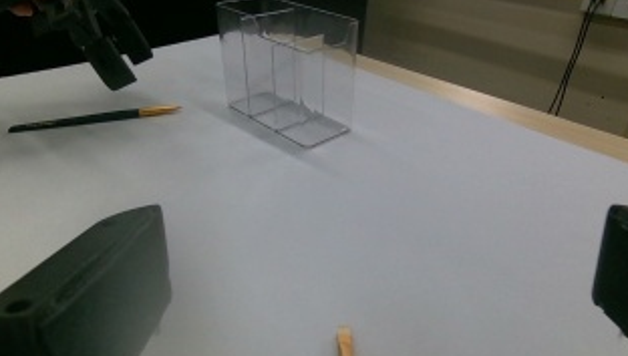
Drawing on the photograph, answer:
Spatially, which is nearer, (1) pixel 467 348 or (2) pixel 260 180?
(1) pixel 467 348

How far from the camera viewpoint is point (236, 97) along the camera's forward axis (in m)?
0.434

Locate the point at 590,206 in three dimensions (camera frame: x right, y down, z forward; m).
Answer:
(0.205, 0.021, 0.310)

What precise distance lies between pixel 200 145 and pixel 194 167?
38 mm

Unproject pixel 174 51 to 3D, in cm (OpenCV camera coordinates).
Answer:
(-18.9, -17.2, 60.9)

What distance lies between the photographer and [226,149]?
378mm

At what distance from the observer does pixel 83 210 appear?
30.6cm

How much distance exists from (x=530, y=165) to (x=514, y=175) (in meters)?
0.027

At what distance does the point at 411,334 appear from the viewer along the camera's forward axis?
0.709ft

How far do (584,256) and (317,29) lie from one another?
0.276m

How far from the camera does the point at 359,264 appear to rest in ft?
0.851

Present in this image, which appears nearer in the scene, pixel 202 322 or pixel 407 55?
pixel 202 322

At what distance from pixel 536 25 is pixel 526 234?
1.319 meters

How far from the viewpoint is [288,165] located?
0.355 meters

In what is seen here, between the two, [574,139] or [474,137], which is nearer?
[474,137]

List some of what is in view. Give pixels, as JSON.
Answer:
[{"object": "clear plastic box", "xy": [290, 71]}]

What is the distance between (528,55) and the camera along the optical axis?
140.6 cm

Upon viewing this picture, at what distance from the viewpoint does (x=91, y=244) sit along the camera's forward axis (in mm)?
70
